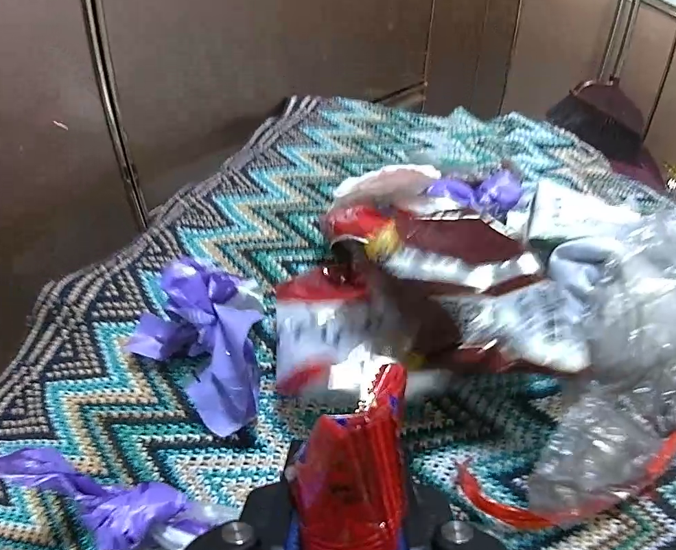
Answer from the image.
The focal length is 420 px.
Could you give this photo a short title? Gripper among crumpled wrappers
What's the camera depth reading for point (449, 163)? 360 millimeters
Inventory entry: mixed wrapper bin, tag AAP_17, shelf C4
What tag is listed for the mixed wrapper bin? AAP_17
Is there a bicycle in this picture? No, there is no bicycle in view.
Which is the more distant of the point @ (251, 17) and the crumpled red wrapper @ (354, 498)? the point @ (251, 17)
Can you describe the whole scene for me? A dark gripper holds a shiny red wrapper above a cloth with a teal, cream and dark zigzag pattern. Crumpled purple, red and clear pieces of packaging are scattered over the cloth, some of them blurred. Brown panels stand behind it all.
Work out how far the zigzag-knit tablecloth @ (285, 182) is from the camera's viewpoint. 333 millimeters
